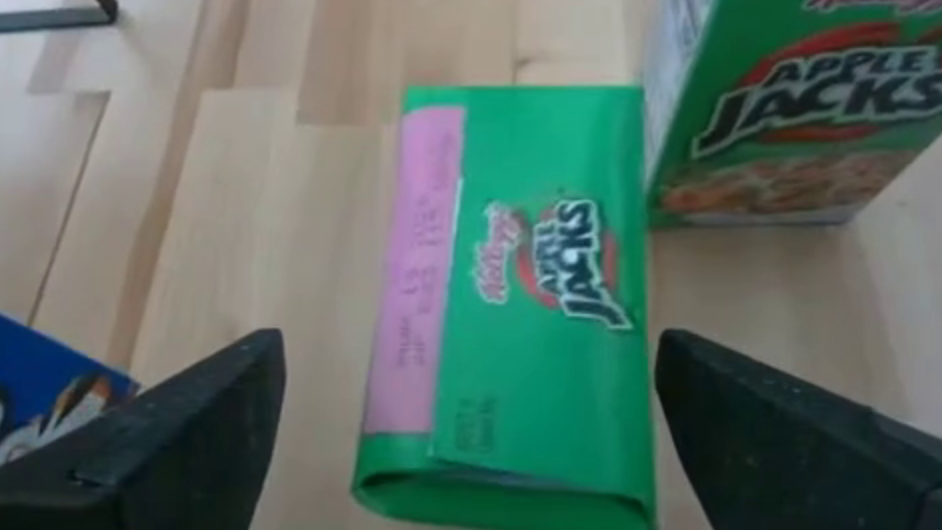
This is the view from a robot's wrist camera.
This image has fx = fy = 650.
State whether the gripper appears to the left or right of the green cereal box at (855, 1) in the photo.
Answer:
left
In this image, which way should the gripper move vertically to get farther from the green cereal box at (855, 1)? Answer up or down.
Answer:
down
